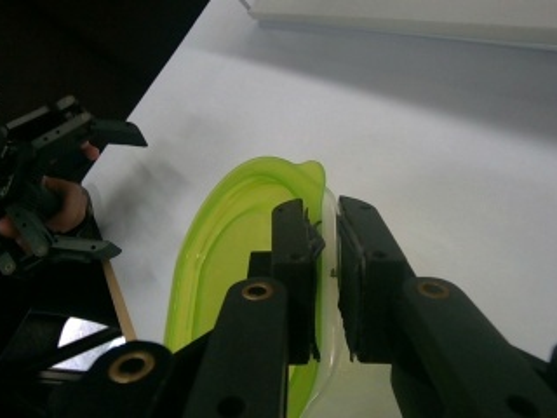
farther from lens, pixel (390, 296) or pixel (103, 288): pixel (103, 288)
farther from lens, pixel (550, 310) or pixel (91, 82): pixel (91, 82)
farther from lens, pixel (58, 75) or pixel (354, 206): pixel (58, 75)
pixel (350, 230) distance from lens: 8.8 cm
